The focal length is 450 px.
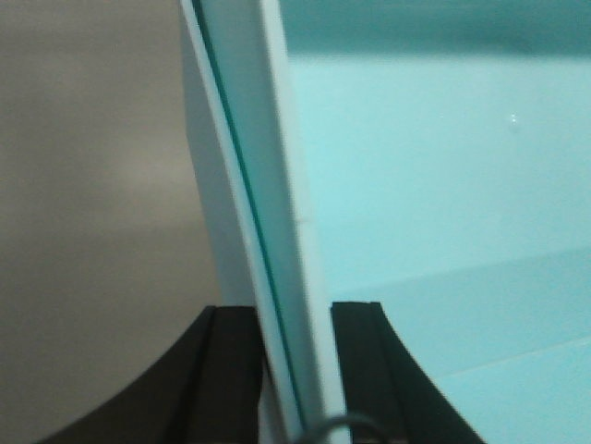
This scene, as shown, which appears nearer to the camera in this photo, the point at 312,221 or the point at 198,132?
the point at 312,221

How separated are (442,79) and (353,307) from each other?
0.542 ft

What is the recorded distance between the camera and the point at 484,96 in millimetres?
231

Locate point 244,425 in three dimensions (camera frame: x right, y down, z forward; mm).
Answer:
(-7, 35, 72)

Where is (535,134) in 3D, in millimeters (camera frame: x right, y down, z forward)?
(130, -35, 240)

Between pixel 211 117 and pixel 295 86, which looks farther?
pixel 295 86

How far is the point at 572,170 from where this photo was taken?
0.807 ft

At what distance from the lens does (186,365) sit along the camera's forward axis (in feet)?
0.269

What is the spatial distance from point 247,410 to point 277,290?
2.9 cm

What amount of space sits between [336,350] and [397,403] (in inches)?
0.57

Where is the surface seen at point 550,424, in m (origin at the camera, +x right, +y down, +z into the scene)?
(0.118, 0.100, 0.204)

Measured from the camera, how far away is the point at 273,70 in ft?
0.287

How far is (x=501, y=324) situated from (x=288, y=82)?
0.628ft

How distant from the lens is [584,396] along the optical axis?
0.706 ft

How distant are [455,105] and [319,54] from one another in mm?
71

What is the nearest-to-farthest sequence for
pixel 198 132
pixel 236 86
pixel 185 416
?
1. pixel 185 416
2. pixel 236 86
3. pixel 198 132

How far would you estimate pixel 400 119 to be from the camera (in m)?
0.218

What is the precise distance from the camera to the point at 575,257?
24.0cm

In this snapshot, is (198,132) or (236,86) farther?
(198,132)

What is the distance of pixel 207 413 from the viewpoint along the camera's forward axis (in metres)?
0.074

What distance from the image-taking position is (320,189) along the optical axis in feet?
0.676

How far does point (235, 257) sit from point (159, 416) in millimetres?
77

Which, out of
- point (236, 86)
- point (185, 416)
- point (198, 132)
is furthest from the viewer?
point (198, 132)
